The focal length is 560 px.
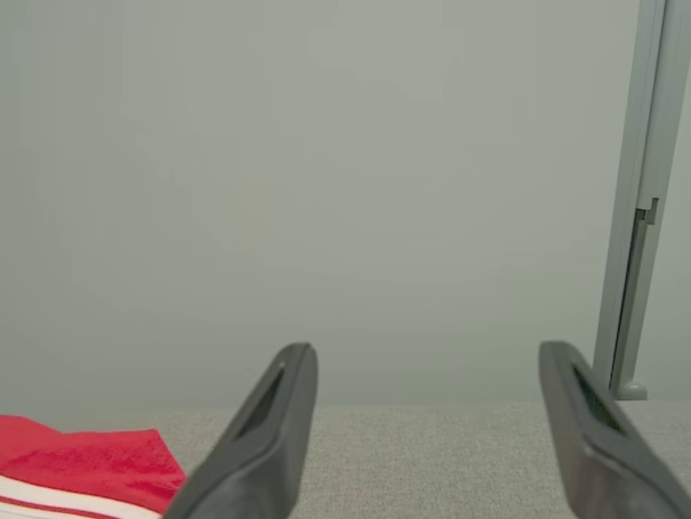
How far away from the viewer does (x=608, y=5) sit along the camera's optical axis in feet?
1.989

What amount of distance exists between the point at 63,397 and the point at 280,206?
38.7 centimetres

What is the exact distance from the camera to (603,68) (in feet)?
2.041

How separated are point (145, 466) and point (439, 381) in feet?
1.636

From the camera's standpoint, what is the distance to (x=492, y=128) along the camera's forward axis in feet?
2.130

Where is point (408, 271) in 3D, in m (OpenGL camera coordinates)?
(0.078, -0.015, -0.700)

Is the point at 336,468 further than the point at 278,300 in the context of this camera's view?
No

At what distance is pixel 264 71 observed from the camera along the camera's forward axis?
65.6 cm

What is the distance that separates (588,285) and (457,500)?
0.453 m

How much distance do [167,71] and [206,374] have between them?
14.28 inches

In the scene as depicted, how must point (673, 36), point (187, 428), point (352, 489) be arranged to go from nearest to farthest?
1. point (352, 489)
2. point (187, 428)
3. point (673, 36)

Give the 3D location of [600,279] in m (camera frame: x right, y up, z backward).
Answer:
(0.326, -0.023, -0.684)

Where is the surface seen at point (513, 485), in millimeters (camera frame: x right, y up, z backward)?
(105, -143, -332)

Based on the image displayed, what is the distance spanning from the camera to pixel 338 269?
0.706 meters

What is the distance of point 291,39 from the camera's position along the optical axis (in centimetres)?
64.5

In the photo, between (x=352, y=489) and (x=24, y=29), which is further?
(x=24, y=29)

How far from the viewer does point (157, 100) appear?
0.673 m

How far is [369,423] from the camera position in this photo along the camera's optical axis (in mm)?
441

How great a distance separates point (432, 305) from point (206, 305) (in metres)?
0.281

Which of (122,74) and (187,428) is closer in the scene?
(187,428)

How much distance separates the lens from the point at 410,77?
64.4 centimetres

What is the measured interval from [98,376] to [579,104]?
0.686m

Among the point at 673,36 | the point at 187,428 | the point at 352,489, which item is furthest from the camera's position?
the point at 673,36
